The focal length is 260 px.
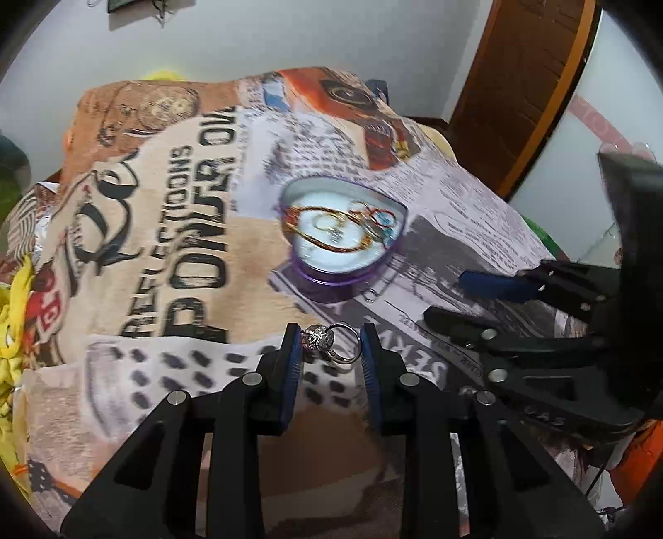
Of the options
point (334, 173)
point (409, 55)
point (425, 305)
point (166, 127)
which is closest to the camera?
point (425, 305)

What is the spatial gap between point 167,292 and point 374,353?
12.0 centimetres

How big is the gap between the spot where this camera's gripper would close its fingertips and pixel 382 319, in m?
0.050

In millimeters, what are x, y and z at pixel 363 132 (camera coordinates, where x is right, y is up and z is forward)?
(40, 176, 298)

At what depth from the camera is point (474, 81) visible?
4.354ft

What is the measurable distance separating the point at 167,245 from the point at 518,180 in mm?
1310

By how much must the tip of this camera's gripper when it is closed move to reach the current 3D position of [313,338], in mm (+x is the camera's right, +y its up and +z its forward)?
(-11, -5, 7)

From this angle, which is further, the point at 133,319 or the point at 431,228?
the point at 431,228

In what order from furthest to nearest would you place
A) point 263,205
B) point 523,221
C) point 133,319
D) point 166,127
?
point 166,127
point 523,221
point 263,205
point 133,319

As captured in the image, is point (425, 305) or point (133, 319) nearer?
point (133, 319)

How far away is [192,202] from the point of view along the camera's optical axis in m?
0.198

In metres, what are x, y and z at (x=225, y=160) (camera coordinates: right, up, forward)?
(-0.107, 0.106, 0.222)

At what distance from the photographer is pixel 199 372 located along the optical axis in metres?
0.110

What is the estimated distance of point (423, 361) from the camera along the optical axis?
0.480 feet

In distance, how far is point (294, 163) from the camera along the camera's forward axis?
239 mm

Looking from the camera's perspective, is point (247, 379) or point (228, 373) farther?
point (228, 373)

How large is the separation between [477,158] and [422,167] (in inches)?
72.33

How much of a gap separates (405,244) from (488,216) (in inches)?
4.99

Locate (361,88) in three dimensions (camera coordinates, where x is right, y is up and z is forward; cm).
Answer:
(7.5, 47.2, 55.3)

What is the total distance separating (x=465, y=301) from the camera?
173mm

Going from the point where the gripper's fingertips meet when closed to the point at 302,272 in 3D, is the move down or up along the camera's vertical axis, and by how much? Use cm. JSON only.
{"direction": "up", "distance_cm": 3.2}

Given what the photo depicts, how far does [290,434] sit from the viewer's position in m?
0.096

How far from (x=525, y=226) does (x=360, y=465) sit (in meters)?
0.332

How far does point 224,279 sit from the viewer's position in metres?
0.150

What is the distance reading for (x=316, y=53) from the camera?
39.40 inches

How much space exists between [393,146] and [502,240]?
0.656 ft

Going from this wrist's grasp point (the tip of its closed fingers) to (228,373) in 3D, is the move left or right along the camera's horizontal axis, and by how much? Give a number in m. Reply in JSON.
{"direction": "left", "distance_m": 0.055}
